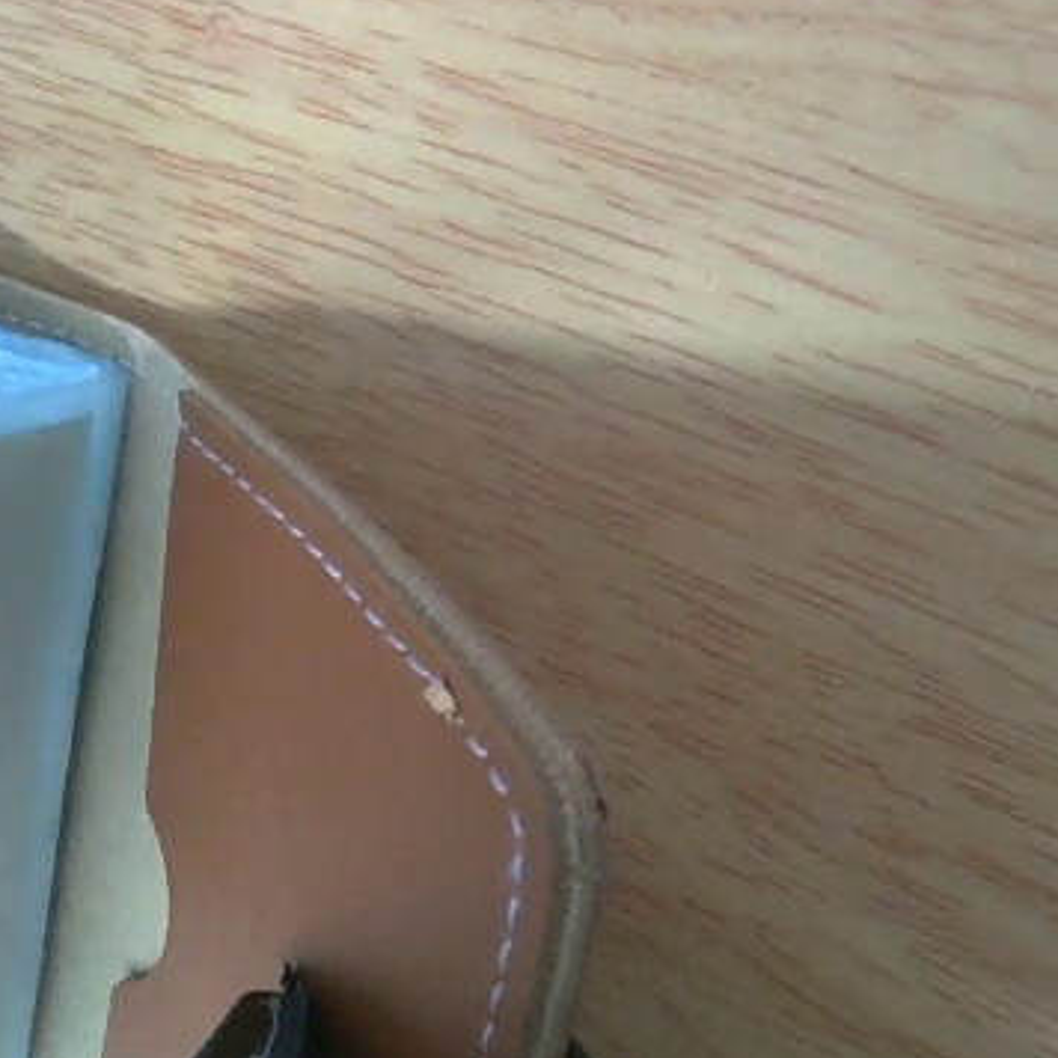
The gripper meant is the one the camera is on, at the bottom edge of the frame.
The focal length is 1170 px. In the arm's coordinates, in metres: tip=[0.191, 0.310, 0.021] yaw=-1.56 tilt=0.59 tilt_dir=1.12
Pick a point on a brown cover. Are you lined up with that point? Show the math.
Brown cover: at (375, 818)
Going straight down, the gripper lands at: (391, 1053)
Gap right in the picture ~ 0.002 m
Gap up in the picture ~ 0.022 m
Picture right, in the arm's axes = (cos(yaw), sin(yaw)) = (cos(-1.56), sin(-1.56)) = (0.011, -1.000)
Picture up, in the arm's axes = (-sin(yaw), cos(yaw)) = (1.000, 0.011)
Move = gap right * picture right + gap up * picture up = 0.002 * (0.011, -1.000) + 0.022 * (1.000, 0.011) = (0.022, -0.002) m
Goal = tip + move = (0.191, 0.310) + (0.022, -0.002) = (0.213, 0.308) m
Length of the move = sqrt(0.022**2 + (-0.002)**2) = 0.022 m
Lined up (within 0.02 m)? 0.022 >= 0.02, so no
